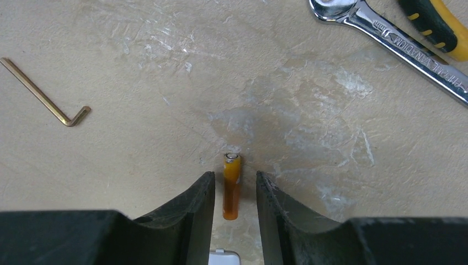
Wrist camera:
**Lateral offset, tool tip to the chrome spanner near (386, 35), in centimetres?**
Right: 7.5 cm.

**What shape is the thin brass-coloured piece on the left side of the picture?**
L-shaped, a rod bent near one end

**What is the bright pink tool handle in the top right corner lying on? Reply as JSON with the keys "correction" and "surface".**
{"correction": "the handle is yellow and black, not pink", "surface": "a grey, scuffed surface"}

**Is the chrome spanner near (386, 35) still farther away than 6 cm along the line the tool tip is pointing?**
Nope.

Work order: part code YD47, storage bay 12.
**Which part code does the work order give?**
The work order gives part code YD47.

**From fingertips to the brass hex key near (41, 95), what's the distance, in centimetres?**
14.0 cm.

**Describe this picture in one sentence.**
Two dark gripper fingers reach in over a scuffed grey surface towards a small orange-brown stick, with several hand tools lying around it.

